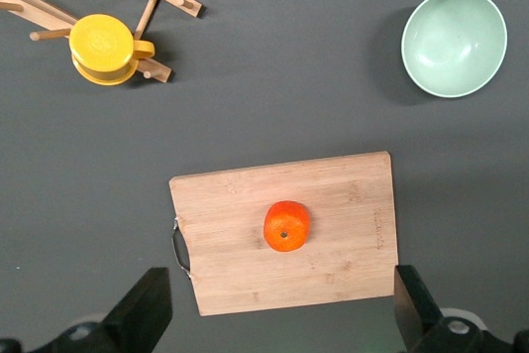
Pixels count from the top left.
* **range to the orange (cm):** 52.7
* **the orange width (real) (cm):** 6.3
